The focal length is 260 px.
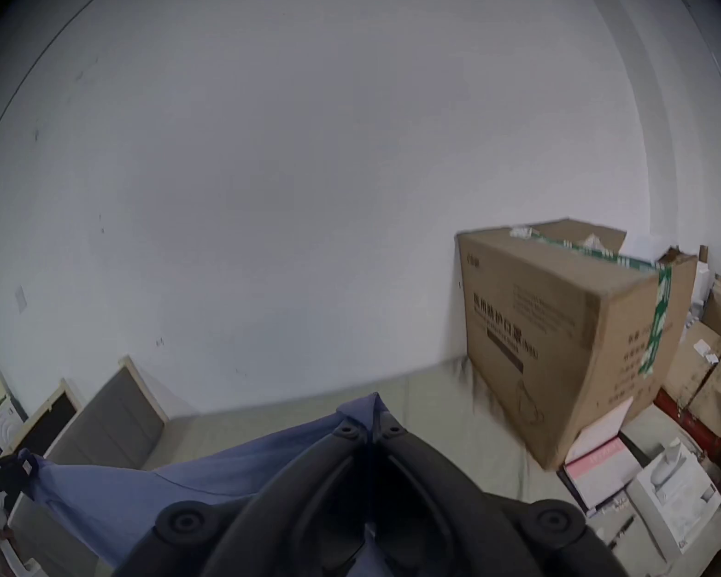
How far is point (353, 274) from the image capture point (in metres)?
0.88

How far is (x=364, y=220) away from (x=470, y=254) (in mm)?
362

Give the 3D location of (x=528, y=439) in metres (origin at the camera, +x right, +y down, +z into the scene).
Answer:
(0.470, 0.413, 0.546)

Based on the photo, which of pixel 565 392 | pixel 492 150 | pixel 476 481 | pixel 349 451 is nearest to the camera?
pixel 349 451

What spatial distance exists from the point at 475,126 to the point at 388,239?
512 mm

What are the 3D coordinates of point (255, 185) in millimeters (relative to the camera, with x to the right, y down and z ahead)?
(-337, -334, 763)

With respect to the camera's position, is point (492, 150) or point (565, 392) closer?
point (565, 392)

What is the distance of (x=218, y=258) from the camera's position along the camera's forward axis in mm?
823

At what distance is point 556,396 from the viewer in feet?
1.40

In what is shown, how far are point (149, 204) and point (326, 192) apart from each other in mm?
673

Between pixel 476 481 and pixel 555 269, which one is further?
pixel 476 481

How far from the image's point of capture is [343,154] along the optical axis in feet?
2.48

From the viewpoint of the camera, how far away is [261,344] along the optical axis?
930 millimetres

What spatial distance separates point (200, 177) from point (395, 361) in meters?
0.98

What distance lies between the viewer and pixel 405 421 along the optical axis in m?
0.77

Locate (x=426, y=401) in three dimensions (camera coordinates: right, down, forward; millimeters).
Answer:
(230, 388, 829)

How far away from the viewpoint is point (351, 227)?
83.3 cm

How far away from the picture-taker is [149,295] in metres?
0.83

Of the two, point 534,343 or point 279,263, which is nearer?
point 534,343

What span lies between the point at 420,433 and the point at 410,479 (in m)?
0.77

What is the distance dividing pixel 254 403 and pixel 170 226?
0.80 meters

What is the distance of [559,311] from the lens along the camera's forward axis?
405 mm

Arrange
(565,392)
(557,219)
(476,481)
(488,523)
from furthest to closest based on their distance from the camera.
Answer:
(557,219), (476,481), (565,392), (488,523)
